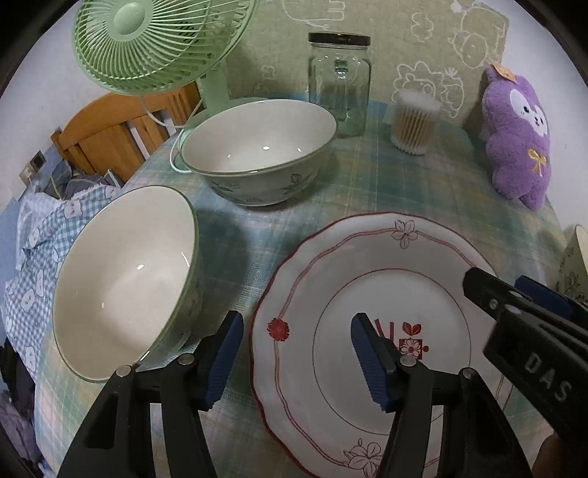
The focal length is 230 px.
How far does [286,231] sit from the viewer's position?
184 mm

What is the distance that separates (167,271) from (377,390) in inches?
5.94

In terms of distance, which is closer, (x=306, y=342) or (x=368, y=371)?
(x=368, y=371)

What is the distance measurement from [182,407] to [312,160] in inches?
5.58

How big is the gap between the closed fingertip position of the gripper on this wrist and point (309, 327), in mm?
11

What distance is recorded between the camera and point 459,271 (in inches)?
5.14

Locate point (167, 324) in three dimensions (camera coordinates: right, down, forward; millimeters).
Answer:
(-51, 27, 75)

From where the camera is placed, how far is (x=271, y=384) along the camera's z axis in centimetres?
9.8

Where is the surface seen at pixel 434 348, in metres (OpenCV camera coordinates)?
(0.092, 0.061, 0.121)

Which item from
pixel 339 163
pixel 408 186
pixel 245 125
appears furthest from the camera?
pixel 339 163

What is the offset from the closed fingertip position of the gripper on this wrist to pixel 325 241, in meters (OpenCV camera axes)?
(0.018, -0.044, 0.009)

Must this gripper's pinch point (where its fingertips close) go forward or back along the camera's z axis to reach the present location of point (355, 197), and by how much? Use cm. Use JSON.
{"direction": "forward", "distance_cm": 7.0}

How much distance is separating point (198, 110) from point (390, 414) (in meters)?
0.556

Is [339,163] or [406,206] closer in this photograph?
[406,206]

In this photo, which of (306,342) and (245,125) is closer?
(306,342)

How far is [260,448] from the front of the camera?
0.333 ft

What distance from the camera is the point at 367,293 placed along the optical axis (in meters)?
0.145

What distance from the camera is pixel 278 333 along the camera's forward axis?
11.5cm

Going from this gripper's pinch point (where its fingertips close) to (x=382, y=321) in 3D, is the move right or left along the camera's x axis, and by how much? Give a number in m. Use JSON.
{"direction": "right", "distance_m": 0.056}

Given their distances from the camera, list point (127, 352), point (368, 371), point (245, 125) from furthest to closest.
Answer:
point (245, 125) → point (127, 352) → point (368, 371)

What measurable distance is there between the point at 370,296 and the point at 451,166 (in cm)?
22.8

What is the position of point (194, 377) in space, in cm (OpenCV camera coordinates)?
(-3.7, 4.4, 6.7)

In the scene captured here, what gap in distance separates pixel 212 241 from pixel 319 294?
104 millimetres

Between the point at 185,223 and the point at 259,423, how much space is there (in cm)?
12.7

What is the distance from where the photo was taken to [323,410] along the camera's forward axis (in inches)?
4.10

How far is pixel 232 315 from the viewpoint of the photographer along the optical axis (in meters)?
0.106

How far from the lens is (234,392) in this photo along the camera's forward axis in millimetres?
122
